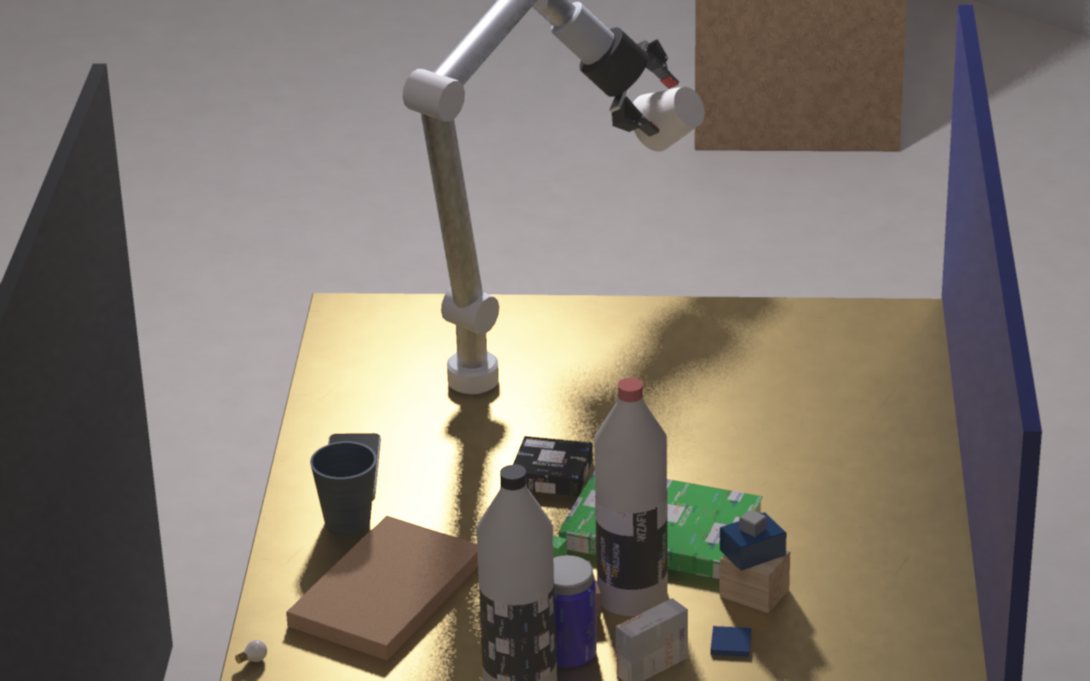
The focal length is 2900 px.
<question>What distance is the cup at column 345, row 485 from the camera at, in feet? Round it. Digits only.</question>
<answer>12</answer>
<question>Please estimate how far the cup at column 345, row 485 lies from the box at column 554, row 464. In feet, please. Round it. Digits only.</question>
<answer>1</answer>
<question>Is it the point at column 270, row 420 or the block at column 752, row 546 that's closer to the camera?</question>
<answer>block at column 752, row 546</answer>
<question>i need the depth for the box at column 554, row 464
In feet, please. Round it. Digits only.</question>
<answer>12</answer>
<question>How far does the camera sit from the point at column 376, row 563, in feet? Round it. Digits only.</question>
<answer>12</answer>
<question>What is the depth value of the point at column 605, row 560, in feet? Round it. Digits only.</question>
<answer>12</answer>
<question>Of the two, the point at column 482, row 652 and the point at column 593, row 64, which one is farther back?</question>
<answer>point at column 593, row 64</answer>
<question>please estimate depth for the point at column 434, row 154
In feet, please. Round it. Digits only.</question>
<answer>12</answer>
